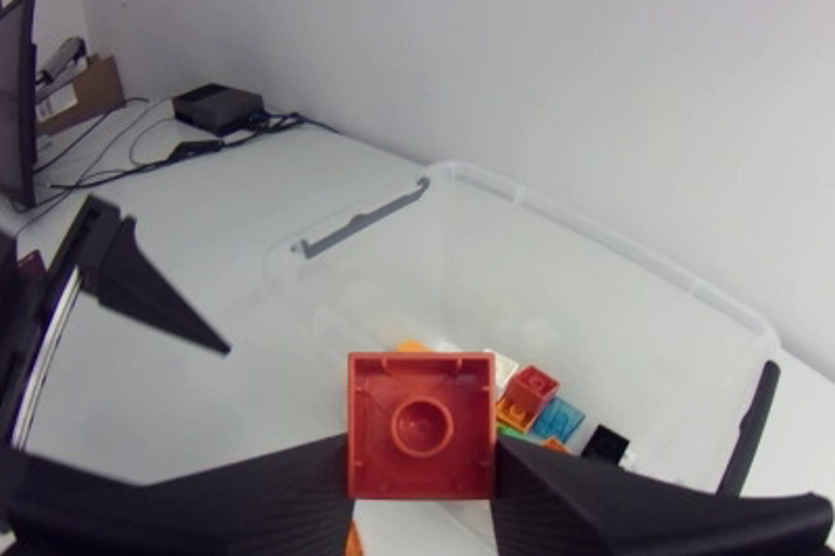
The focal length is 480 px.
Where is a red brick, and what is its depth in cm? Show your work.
Position in the image: (419, 427)
Opposite edges: (348, 424), (494, 424)
Apparent size = 494 - 348 = 146 px
True size ~ 3.1 cm
Depth = focal length * true size / apparent size = 480 * 3.1 / 146 = 10.2 cm
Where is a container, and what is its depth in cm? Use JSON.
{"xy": [617, 250], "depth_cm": 29.7}
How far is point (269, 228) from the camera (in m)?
0.603
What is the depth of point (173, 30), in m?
1.054
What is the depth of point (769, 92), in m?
0.346
